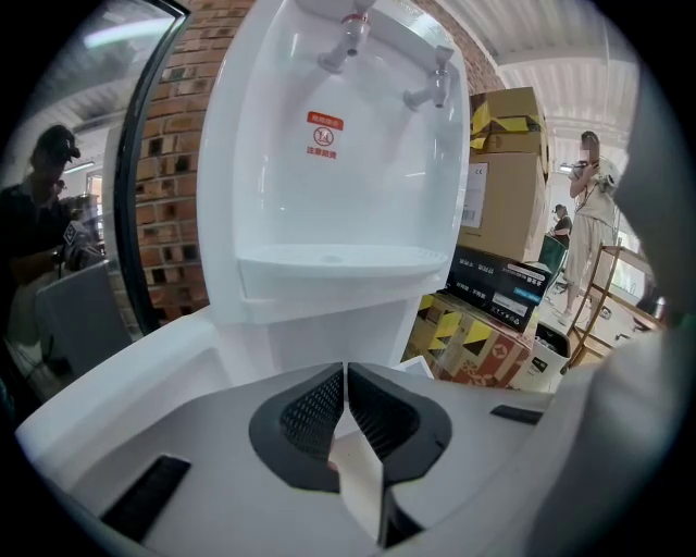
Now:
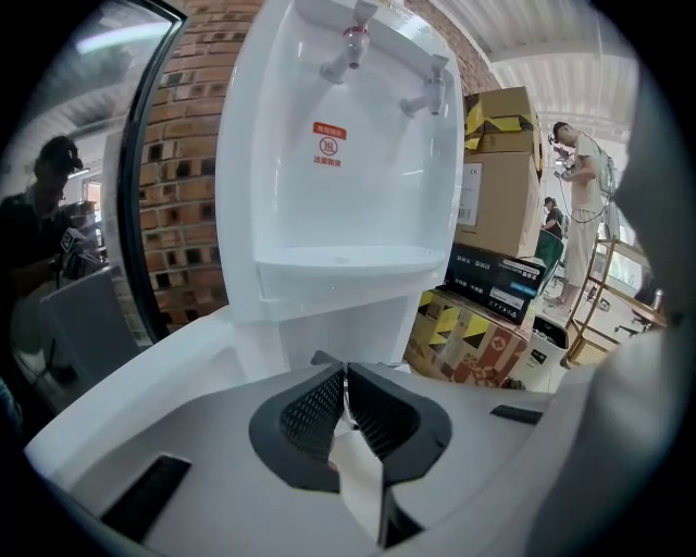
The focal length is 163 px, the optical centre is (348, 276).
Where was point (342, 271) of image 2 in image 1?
[330, 272]
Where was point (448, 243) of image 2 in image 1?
[451, 245]
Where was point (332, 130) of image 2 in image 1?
[328, 119]
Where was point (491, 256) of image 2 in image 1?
[495, 260]
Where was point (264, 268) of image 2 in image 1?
[247, 266]
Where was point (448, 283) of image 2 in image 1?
[450, 287]
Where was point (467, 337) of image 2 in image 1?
[467, 344]
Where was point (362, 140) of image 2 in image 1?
[361, 134]
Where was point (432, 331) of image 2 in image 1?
[431, 336]
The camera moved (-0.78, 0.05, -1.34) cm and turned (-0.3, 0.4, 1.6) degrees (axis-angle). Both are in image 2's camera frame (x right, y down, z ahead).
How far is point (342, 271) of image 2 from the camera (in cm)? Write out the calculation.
In image 1: (330, 272)
Lens distortion: small
Without the rotation = (330, 272) rotated by (0.3, -0.4, -1.6) degrees = (329, 272)
Parallax in x = 329 − 342 = -13 px
Pixels from centre = 329 − 348 = -19 px
Depth = (focal length × move right − pixels from centre × move ahead) / parallax = (163 × (-0.78) − (-19) × (-1.34)) / (-13) = (-127.14 − 25.46) / (-13) = -152.6 / (-13) = 11.7 cm
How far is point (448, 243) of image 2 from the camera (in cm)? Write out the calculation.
In image 1: (451, 245)
Lens distortion: too large to triangulate
Depth ≈ 22.2 cm
